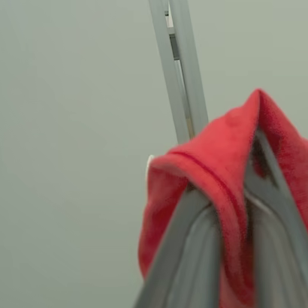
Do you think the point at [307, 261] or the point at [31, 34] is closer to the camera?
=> The point at [307, 261].
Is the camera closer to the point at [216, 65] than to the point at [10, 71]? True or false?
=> False.
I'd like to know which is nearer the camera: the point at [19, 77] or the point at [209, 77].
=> The point at [19, 77].
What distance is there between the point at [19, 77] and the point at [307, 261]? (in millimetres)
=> 668 mm.
